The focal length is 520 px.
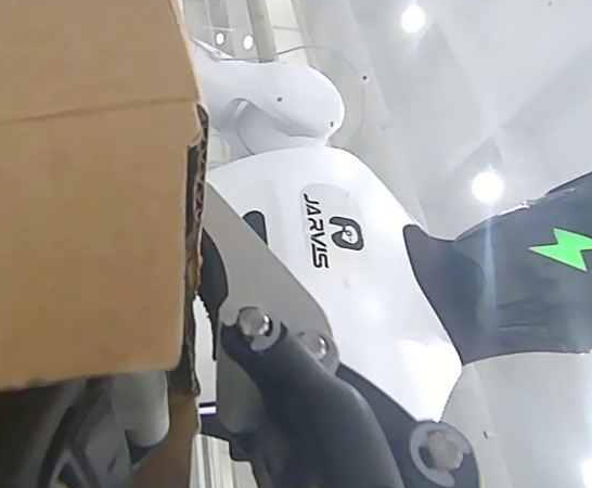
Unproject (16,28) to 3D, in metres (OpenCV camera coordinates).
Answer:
(-0.050, -0.039, 0.083)

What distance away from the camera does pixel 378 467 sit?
0.072 metres

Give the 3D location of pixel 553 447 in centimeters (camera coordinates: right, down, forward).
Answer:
(178.9, 141.8, 412.8)

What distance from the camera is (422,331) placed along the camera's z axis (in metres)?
0.490

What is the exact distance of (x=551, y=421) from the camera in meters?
4.135

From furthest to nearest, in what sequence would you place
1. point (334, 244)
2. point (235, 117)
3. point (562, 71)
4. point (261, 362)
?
point (562, 71)
point (235, 117)
point (334, 244)
point (261, 362)

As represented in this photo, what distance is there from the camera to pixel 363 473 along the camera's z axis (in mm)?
70

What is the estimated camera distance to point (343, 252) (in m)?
0.447

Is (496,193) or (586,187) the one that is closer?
(586,187)

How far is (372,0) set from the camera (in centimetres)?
535.9

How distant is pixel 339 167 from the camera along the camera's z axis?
1.681 feet

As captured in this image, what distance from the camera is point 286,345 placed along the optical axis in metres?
0.090

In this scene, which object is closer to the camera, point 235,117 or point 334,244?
point 334,244

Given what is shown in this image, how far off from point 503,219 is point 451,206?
4508 mm

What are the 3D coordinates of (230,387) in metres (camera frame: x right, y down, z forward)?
(-0.011, 0.025, 0.091)

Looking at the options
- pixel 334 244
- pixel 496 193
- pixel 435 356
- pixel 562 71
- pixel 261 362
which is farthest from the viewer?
pixel 496 193

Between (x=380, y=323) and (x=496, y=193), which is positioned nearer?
(x=380, y=323)

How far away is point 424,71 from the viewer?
499.6 centimetres

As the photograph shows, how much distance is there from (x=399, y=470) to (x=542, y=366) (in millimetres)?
4510

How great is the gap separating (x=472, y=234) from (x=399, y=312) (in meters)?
0.157

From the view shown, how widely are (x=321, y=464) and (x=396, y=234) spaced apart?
44.2cm

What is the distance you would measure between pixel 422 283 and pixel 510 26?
4.552 meters

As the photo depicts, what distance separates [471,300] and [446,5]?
4.877m
